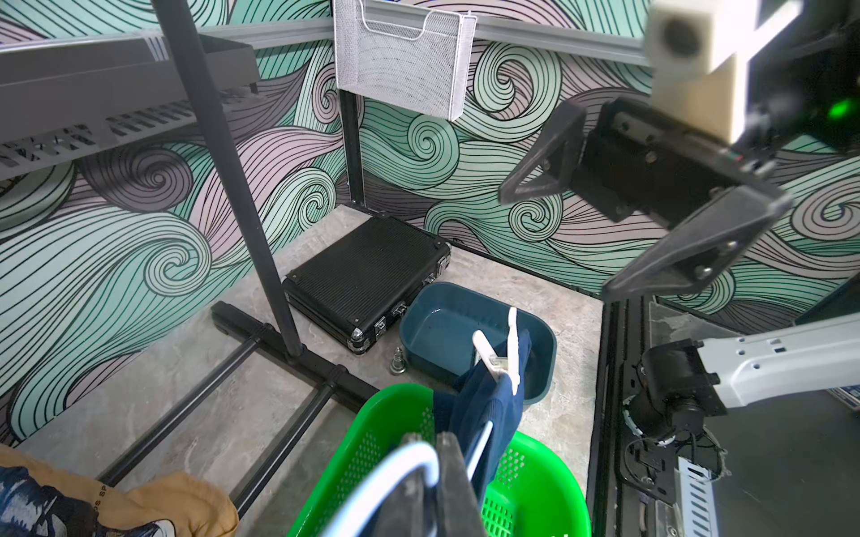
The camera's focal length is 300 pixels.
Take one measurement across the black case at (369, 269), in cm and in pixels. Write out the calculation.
Physical size ≈ 28.7 cm
Opposite edges: (316, 323), (412, 226)
Apparent size = √((412 - 316)² + (323 - 226)²) = 136 px
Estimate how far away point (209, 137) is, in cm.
25.8
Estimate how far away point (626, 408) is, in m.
0.47
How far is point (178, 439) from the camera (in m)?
0.42
